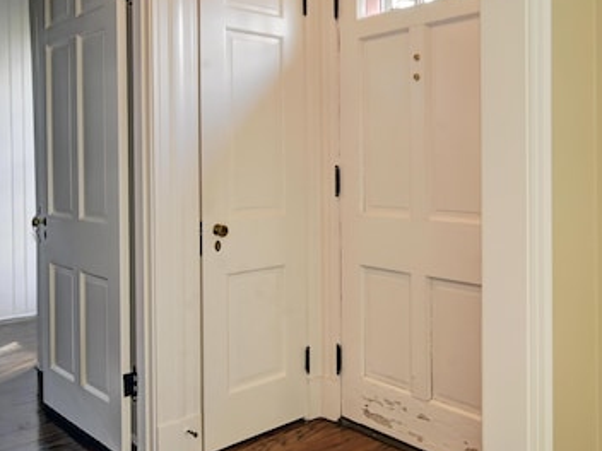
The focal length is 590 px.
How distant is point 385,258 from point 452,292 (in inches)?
13.9

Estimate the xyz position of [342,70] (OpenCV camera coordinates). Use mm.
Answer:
(191, -700, 2628)

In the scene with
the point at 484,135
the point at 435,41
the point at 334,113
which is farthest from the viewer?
the point at 334,113

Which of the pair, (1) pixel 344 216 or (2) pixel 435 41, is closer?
(2) pixel 435 41

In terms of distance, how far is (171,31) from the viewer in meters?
2.27

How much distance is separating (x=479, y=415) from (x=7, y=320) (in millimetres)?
4113

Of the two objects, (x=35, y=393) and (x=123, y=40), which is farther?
(x=35, y=393)

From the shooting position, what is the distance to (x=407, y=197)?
241 cm

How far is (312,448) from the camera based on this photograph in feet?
8.37

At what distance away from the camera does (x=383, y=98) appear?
8.05ft

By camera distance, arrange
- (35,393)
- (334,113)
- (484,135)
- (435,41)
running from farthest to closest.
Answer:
1. (35,393)
2. (334,113)
3. (435,41)
4. (484,135)

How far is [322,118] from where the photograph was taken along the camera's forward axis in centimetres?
272

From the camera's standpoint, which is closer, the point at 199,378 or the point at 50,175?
the point at 199,378

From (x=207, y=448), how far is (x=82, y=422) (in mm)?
630

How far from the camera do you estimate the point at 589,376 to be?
5.74 ft

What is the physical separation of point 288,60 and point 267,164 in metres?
0.48

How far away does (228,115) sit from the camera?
8.08ft

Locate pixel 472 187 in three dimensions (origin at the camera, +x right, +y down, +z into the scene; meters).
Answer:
(0.64, -0.14, 2.15)

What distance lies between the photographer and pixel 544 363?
5.09 feet

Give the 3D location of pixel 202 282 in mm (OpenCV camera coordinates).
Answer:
(-383, 222, 2453)

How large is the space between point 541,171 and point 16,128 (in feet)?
15.5

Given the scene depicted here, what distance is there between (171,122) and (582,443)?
1.77 m

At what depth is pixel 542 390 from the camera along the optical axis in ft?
5.10
